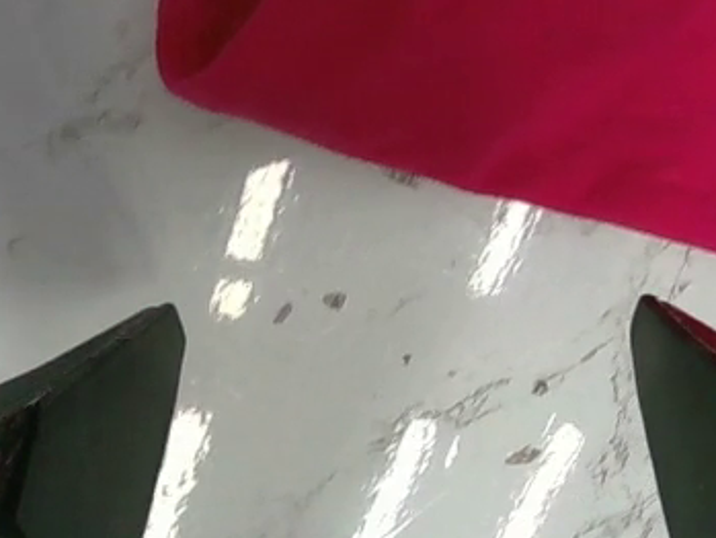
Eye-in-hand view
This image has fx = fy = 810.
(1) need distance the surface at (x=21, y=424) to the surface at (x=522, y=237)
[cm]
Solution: Measured point to point, the surface at (x=21, y=424) and the surface at (x=522, y=237) are 12 cm apart.
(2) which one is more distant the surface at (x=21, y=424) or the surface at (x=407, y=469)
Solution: Out of the surface at (x=21, y=424) and the surface at (x=407, y=469), the one further from the camera is the surface at (x=407, y=469).
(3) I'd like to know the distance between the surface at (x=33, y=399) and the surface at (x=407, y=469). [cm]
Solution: Going straight from the surface at (x=33, y=399) to the surface at (x=407, y=469) covers 13 cm.
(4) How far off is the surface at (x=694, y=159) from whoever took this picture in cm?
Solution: The photo places the surface at (x=694, y=159) at a depth of 19 cm.
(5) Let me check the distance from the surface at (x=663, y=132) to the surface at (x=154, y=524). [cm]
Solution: The surface at (x=663, y=132) and the surface at (x=154, y=524) are 15 cm apart.
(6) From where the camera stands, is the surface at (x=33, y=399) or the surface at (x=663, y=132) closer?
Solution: Between the surface at (x=33, y=399) and the surface at (x=663, y=132), the lens is nearest to the surface at (x=33, y=399).
